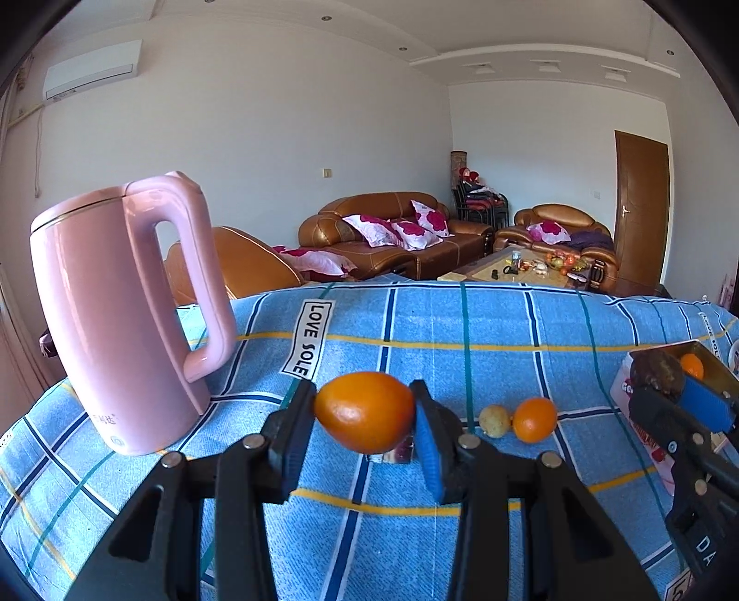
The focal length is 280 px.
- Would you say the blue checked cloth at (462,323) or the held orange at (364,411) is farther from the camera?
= blue checked cloth
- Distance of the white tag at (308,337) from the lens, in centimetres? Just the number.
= 28.4
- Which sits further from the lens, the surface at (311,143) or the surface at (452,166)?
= surface at (452,166)
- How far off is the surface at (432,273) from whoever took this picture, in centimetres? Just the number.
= 220.0
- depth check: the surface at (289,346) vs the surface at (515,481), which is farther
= surface at (289,346)
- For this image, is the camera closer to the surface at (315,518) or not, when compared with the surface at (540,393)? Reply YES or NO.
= YES.
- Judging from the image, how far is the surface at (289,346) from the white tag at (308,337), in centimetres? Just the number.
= 2.2
